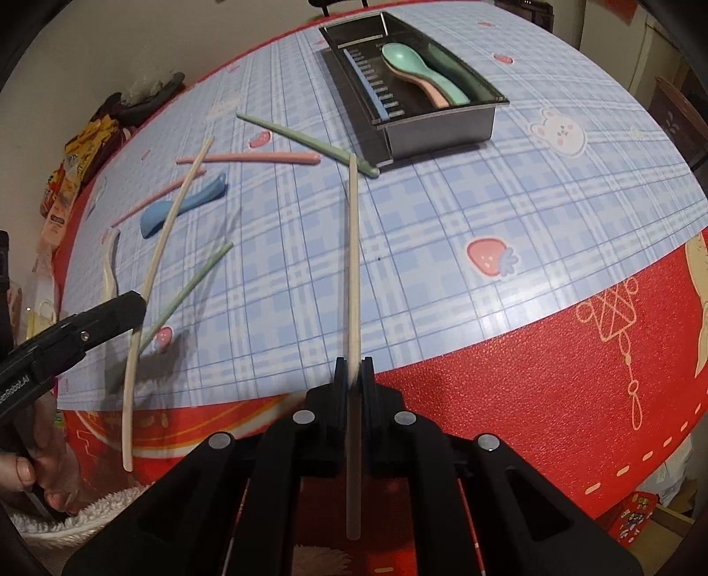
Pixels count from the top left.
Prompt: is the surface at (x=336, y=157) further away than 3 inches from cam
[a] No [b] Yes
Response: b

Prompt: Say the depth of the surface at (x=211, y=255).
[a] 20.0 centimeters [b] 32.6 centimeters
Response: a

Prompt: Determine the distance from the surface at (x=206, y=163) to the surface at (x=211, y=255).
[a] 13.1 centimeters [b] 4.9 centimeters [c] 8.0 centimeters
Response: a

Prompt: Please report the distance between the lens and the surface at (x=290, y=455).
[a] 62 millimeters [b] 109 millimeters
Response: a

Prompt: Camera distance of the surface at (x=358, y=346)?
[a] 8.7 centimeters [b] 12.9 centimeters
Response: b

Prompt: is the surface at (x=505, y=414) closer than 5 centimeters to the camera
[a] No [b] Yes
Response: a

